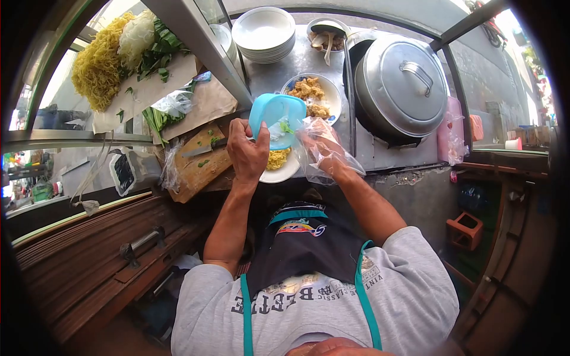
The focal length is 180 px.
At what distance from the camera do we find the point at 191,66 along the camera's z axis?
0.23 m

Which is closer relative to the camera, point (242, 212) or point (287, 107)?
point (242, 212)

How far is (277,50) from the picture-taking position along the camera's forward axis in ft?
1.39

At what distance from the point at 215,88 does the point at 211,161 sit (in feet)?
0.75

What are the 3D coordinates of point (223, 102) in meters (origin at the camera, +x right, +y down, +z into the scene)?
(-0.180, -0.213, 0.498)

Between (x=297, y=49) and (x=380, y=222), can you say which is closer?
(x=380, y=222)

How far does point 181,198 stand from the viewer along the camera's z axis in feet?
1.76

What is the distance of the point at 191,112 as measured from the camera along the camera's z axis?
0.51 meters

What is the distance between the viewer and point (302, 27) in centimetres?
49.7

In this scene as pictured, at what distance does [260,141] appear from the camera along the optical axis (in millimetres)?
337

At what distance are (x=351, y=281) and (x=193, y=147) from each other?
54.9cm

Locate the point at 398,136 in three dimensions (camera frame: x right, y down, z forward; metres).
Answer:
(0.389, -0.125, 0.522)

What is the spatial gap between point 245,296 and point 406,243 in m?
0.30

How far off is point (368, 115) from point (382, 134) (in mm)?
76

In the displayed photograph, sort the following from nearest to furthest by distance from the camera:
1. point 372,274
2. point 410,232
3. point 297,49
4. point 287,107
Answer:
point 372,274
point 410,232
point 287,107
point 297,49

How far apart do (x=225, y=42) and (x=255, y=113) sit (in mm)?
268

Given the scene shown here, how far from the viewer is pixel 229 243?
14.35 inches

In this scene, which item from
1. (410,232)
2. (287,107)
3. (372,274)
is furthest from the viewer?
(287,107)

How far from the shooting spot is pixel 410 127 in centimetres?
43.8

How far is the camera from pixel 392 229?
32.2 centimetres

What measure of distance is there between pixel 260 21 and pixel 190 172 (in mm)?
547

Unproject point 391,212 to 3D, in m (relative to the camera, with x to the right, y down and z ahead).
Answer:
(0.228, 0.083, 0.330)

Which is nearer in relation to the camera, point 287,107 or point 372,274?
point 372,274
